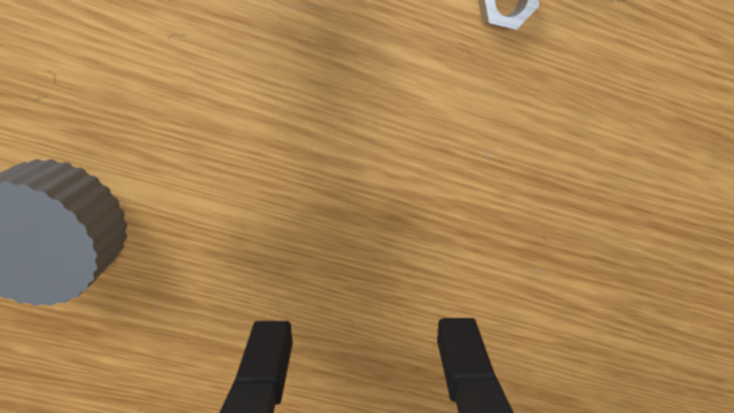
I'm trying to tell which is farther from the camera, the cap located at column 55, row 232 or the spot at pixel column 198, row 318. the spot at pixel column 198, row 318
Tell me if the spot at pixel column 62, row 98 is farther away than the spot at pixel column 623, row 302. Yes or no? no
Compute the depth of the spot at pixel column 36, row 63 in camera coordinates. 176 mm
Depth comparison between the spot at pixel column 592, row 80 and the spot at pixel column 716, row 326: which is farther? the spot at pixel column 716, row 326
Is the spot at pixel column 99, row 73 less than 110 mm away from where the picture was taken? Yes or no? no
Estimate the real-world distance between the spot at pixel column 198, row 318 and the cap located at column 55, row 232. 82 mm
